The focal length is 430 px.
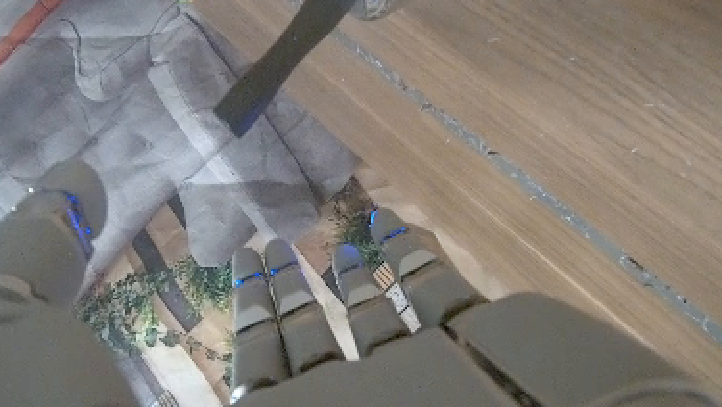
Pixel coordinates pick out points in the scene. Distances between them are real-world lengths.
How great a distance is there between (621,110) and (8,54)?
0.940 m

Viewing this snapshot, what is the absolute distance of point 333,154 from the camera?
63.1cm

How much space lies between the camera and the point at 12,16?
76.0 centimetres

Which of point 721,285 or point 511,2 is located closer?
point 511,2

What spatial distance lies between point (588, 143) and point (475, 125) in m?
0.084

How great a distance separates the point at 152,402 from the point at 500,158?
521mm

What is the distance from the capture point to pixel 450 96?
311mm

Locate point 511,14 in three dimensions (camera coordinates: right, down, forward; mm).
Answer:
(67, -78, 217)

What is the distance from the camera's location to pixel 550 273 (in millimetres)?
411

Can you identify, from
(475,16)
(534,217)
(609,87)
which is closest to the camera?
(609,87)

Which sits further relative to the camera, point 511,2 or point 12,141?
point 12,141

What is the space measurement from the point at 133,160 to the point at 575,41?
65.0cm

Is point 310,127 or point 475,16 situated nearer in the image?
point 475,16

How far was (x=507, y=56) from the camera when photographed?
239 mm

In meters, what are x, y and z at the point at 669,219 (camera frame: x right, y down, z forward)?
(0.156, 0.010, 0.241)

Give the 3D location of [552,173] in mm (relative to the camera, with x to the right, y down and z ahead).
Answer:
(117, -15, 289)

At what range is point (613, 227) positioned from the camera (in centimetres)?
28.3

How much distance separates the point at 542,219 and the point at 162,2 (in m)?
0.693

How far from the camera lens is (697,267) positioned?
254mm

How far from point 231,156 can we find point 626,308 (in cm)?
53.1

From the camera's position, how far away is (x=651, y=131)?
20.8 cm

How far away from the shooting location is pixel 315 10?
7.09 inches

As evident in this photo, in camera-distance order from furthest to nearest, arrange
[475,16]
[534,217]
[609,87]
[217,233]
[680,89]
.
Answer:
[217,233] > [534,217] > [475,16] > [609,87] > [680,89]
